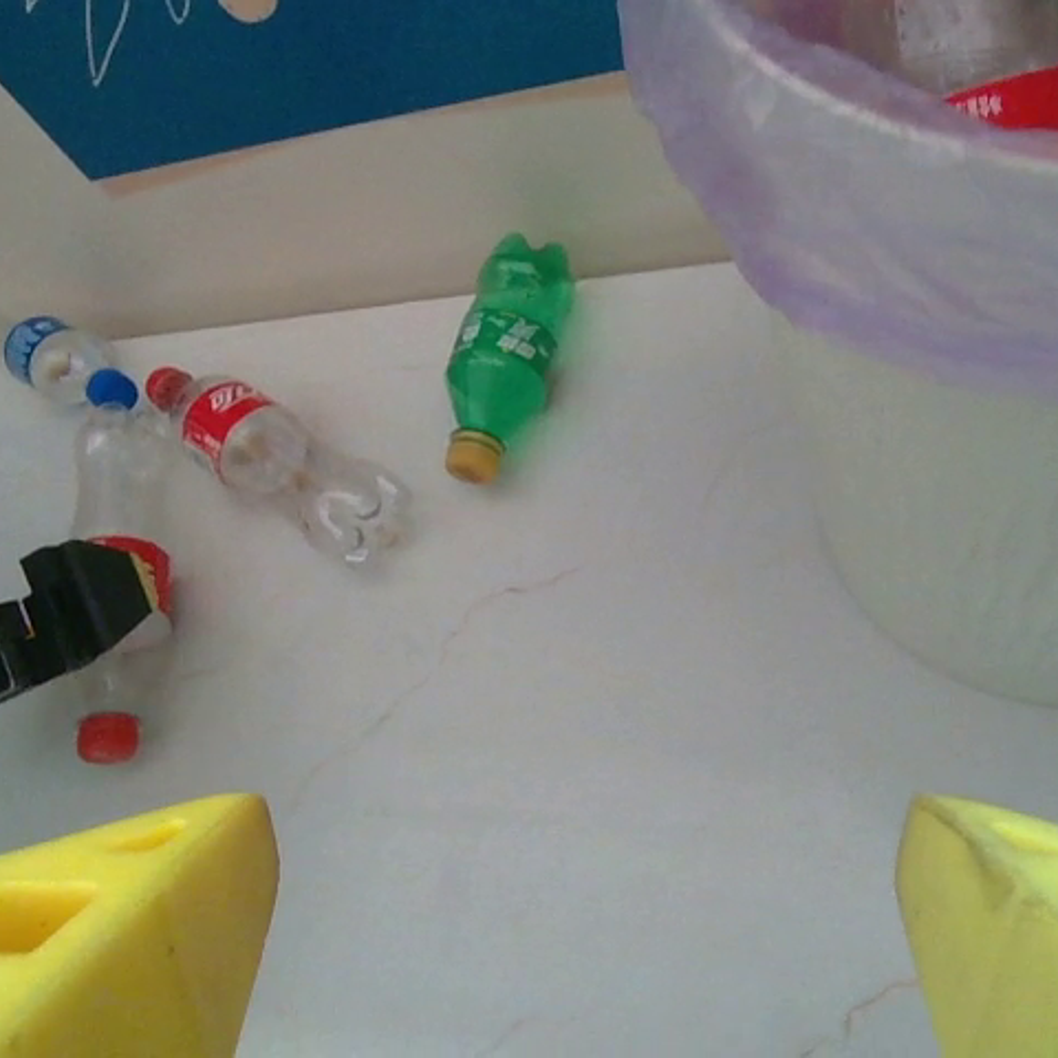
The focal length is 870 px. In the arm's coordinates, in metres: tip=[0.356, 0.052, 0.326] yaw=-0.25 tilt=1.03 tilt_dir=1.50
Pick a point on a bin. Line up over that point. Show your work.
Bin: pixel (1021, 483)
Going straight down, the gripper lands at: (792, 989)
Gap right in the picture ~ 0.083 m
Gap up in the picture ~ 0.106 m
Picture right, in the arm's axes = (cos(yaw), sin(yaw)) = (cos(-0.25), sin(-0.25)) = (0.969, -0.247)
Picture up, in the arm's axes = (-sin(yaw), cos(yaw)) = (0.247, 0.969)
Move = gap right * picture right + gap up * picture up = 0.083 * (0.969, -0.247) + 0.106 * (0.247, 0.969) = (0.107, 0.082) m
Goal = tip + move = (0.356, 0.052) + (0.107, 0.082) = (0.463, 0.134) m
Length of the move = sqrt(0.107**2 + 0.082**2) = 0.135 m
Lined up before moving (within 0.02 m)? 0.135 >= 0.02, so no
